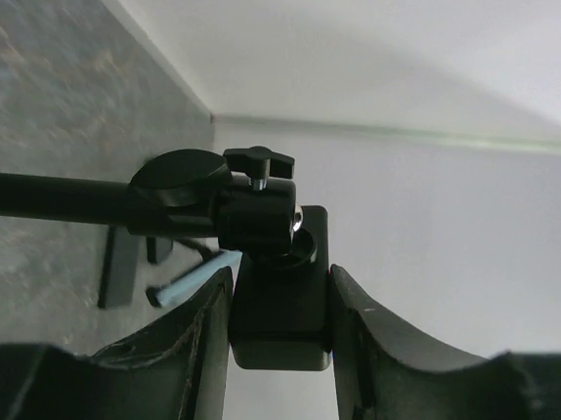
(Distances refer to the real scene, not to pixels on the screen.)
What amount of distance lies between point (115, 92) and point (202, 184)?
36.4cm

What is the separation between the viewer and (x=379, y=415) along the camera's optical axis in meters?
0.067

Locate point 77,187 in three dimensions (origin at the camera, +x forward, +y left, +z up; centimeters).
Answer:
(14.1, 7.5, 0.8)

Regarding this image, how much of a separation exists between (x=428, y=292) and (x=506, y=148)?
15.32 inches

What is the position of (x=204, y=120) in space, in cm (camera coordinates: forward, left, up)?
(79.4, 15.6, 18.4)

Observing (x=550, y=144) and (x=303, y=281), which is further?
(x=550, y=144)

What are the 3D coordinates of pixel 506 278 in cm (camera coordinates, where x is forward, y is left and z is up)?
(88.8, -53.7, -16.3)

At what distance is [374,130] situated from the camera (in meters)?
0.907

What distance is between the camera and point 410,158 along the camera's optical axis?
0.908m

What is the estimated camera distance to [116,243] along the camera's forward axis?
0.434m

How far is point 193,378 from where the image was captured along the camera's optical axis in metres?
0.075

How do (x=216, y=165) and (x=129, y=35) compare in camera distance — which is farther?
(x=129, y=35)

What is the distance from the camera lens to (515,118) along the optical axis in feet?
2.517

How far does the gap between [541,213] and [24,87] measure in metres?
1.015

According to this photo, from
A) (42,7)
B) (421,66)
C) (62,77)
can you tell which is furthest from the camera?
(421,66)

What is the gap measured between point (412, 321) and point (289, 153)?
0.497 m

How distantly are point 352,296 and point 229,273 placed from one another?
4.4cm

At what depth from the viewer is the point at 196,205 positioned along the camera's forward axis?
124 millimetres

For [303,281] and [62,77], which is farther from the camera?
[62,77]

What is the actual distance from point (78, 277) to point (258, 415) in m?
0.700

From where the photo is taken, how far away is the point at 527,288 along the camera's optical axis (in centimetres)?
88.5

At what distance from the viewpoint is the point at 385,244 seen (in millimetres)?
905

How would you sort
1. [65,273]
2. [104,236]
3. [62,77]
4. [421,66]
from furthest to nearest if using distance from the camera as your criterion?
[421,66]
[104,236]
[65,273]
[62,77]
